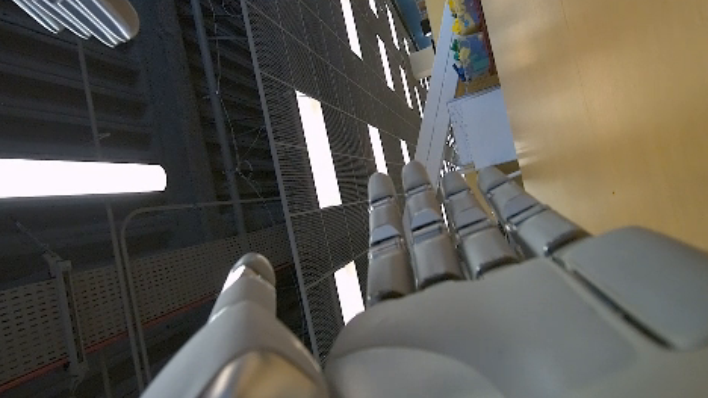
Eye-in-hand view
Question: From where this photo was taken, how far away is point [59, 177] (m)? Leave out the unit.
Answer: 1.43

Question: From where this photo was taken, how far away is point [407, 47] (m)? Leave out the unit.
Answer: 5.84

Question: From where this photo was taken, how far away is point [17, 339] (m)? Leave out the unit.
Answer: 1.37

Question: From where this photo was taken, how far away is point [52, 245] (m)? Leave out the unit.
Answer: 1.68

